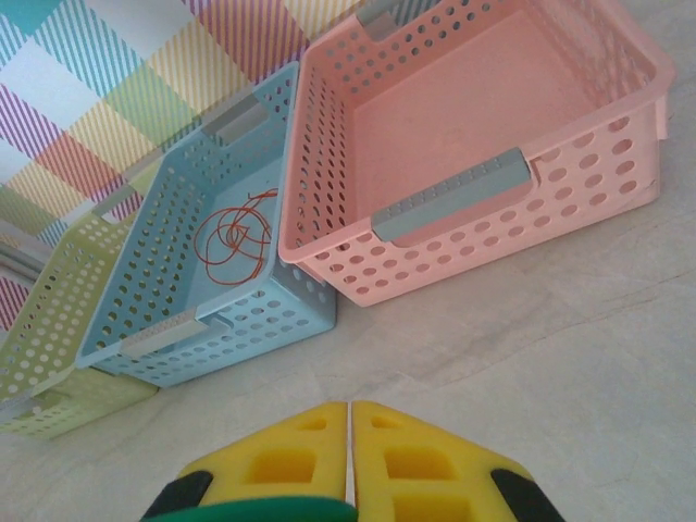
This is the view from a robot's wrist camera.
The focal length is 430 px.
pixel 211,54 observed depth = 48 cm
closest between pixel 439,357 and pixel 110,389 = Pixel 439,357
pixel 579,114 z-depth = 29 cm
